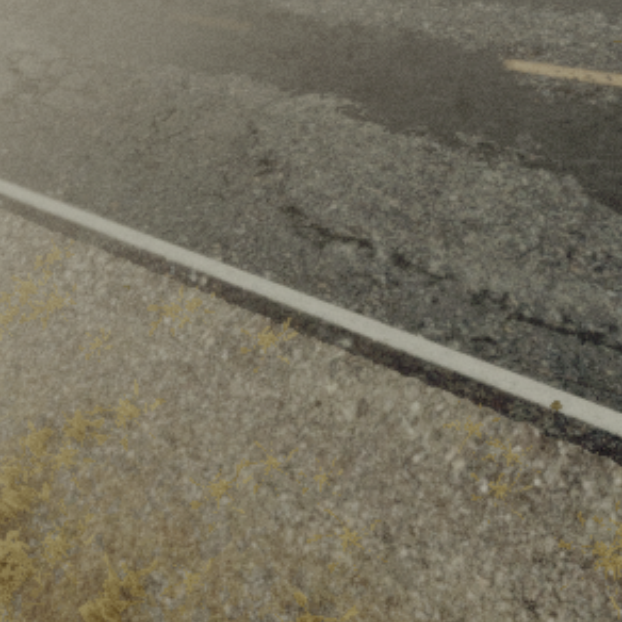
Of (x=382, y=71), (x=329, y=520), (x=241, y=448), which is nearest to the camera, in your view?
(x=329, y=520)

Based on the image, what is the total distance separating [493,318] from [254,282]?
7.34 ft

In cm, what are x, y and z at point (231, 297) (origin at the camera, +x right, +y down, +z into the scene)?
(-83, -17, 687)

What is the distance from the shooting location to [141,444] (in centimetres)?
628

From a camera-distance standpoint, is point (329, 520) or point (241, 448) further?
point (241, 448)

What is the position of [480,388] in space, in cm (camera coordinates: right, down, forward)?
(133, 58, 592)

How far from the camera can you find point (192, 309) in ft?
22.6

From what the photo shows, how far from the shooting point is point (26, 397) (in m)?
6.74

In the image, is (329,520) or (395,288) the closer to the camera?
(329,520)

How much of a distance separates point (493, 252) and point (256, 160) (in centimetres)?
280

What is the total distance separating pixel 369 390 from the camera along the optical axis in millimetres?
6163

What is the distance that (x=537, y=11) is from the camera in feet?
26.6

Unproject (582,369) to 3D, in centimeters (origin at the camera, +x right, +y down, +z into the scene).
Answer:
(209, 40, 581)

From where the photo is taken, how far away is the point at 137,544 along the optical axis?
19.1 ft

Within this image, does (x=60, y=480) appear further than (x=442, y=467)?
Yes

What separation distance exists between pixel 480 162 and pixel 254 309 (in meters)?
2.72

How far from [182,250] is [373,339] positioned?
7.59ft

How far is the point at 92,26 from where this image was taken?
32.3 feet

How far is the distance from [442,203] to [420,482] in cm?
266

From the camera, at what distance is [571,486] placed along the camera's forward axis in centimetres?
553

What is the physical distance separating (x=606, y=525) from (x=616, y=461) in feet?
1.54

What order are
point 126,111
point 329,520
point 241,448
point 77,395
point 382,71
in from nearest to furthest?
point 329,520 < point 241,448 < point 77,395 < point 382,71 < point 126,111

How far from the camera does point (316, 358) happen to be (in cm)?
639
